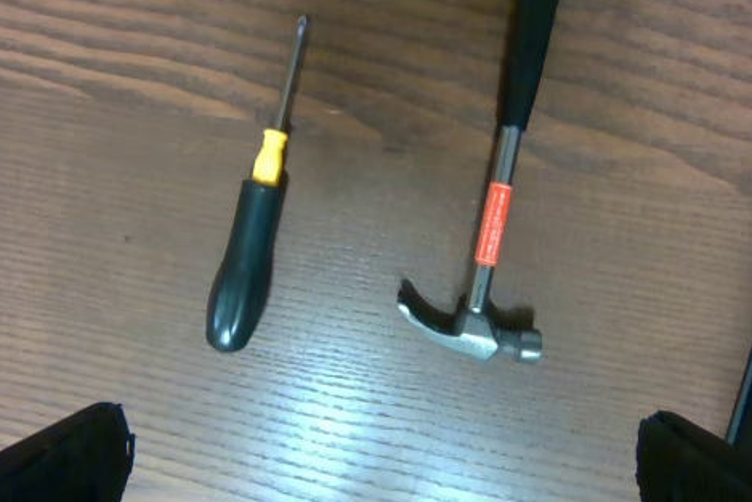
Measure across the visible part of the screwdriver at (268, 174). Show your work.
Real span: about 15.3 cm
Edge pixels: (224, 352), (308, 18)
Span in the image = sqrt((308 - 224)^2 + (352 - 18)^2) = 344 px
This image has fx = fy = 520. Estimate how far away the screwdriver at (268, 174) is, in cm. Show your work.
Depth = focal length * real span / span in the image = 520 * 15.3 / 344 = 23.1 cm
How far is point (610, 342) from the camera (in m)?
0.242
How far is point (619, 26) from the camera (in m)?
0.228
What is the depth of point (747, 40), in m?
0.227
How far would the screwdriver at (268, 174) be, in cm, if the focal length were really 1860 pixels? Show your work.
Depth = focal length * real span / span in the image = 1860 * 15.3 / 344 = 82.7 cm
